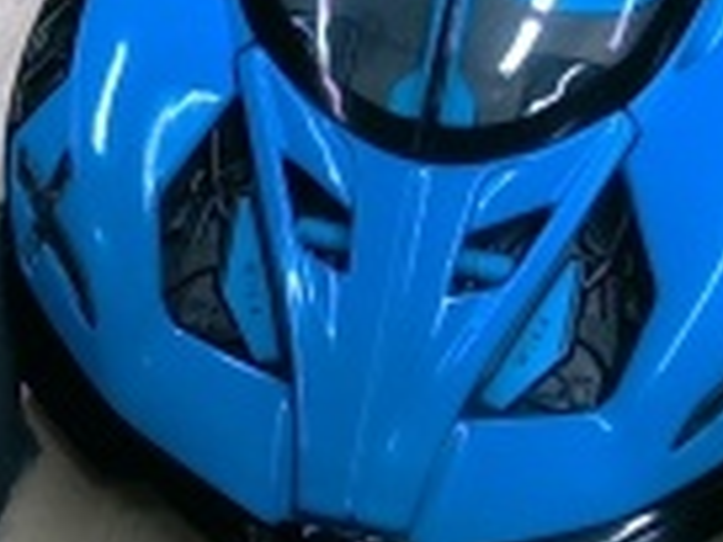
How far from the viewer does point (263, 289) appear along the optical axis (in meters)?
0.08

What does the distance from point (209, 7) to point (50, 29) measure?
1.2cm

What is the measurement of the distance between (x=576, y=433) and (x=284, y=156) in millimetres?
27

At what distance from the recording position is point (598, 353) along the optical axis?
80 mm

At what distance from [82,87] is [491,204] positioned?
0.100 feet

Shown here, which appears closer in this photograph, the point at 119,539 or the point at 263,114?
the point at 263,114

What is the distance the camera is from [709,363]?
7.9 cm

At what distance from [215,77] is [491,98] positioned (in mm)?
20

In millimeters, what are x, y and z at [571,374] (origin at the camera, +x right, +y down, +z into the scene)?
(14, 7, 80)

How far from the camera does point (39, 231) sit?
8.2 centimetres

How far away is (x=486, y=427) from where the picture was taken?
0.08m

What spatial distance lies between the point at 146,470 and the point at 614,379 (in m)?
0.03

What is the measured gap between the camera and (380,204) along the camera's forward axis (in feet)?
0.26

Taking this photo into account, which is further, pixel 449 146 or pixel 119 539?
pixel 119 539

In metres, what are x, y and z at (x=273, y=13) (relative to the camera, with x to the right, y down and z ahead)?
(-0.007, -0.019, 0.083)

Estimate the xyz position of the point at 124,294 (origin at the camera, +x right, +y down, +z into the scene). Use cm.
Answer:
(-1.7, 0.2, 8.1)

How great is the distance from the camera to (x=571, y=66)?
3.27 inches

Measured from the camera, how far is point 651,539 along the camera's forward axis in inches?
3.28

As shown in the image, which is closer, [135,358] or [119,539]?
[135,358]

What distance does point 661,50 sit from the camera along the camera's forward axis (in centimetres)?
8.3
